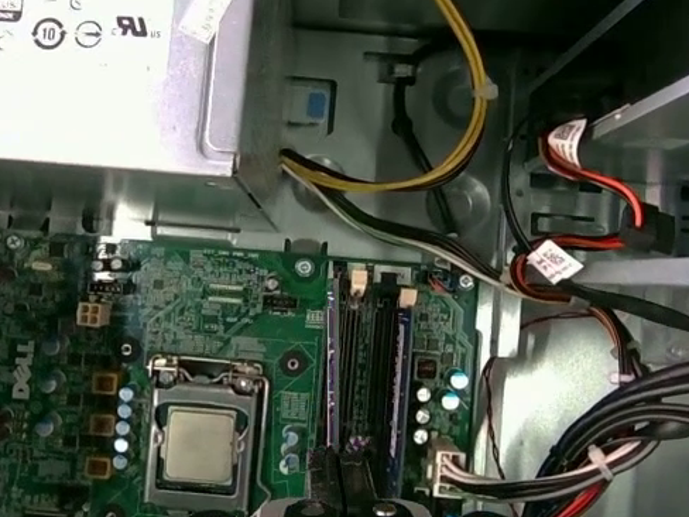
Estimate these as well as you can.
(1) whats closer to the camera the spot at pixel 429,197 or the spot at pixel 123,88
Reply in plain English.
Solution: The spot at pixel 123,88, it seems.
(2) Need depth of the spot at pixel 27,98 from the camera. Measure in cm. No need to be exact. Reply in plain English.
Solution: 11 cm or so.
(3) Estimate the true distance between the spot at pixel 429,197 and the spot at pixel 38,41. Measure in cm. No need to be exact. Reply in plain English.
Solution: It comes to 19 cm.
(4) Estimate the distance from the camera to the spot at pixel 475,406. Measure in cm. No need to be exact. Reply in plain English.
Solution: Looks like 26 cm.
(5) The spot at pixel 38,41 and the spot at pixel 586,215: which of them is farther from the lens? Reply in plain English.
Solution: The spot at pixel 586,215 lies farther out.
